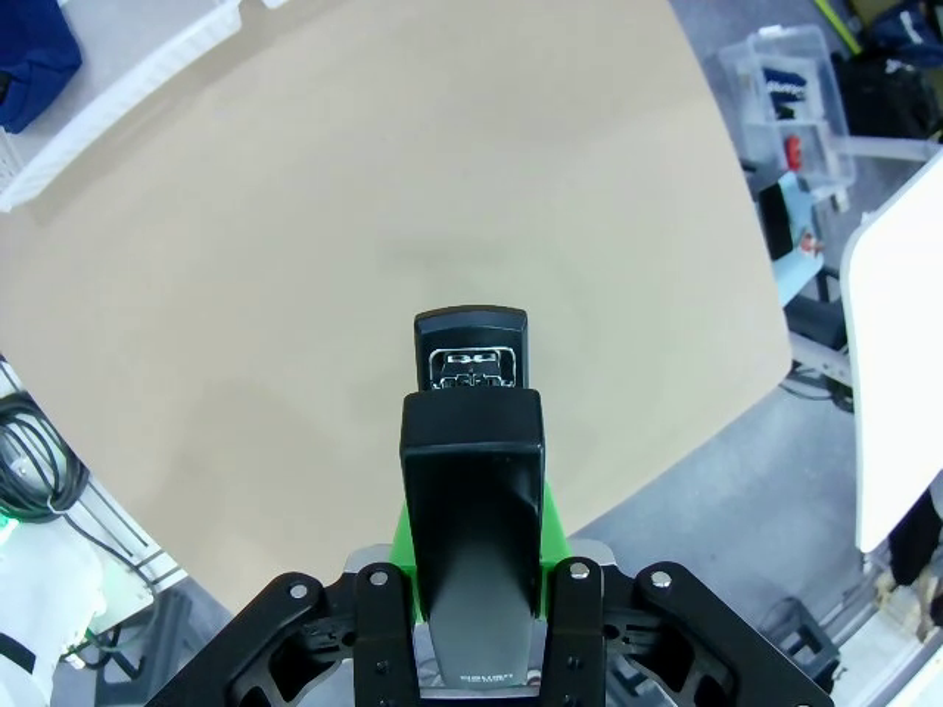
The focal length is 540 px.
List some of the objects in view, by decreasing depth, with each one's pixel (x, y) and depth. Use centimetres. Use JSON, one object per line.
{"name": "red object", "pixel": [793, 145], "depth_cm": 137.4}
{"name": "clear plastic bin", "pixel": [787, 99], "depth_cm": 130.1}
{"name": "white table", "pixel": [892, 267], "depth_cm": 49.6}

